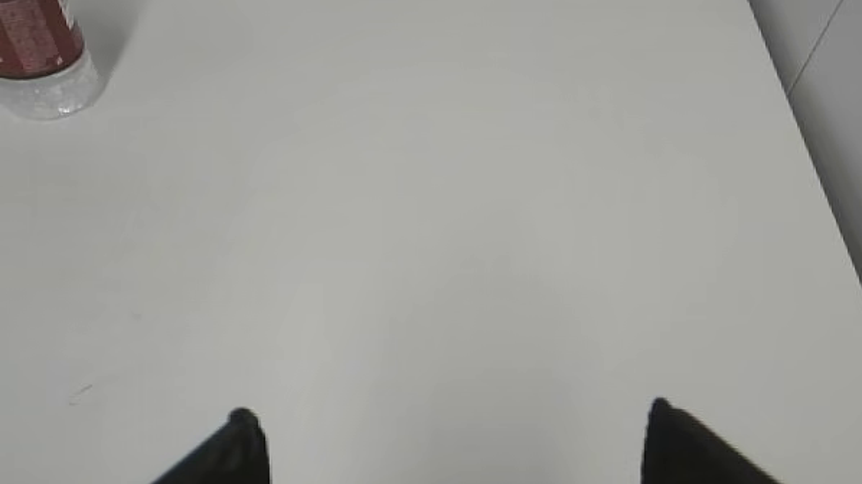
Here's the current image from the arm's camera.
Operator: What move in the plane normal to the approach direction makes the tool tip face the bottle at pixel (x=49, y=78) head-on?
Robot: 242 mm to the left; 22 mm up
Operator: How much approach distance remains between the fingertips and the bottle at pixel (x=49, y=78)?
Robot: ~363 mm
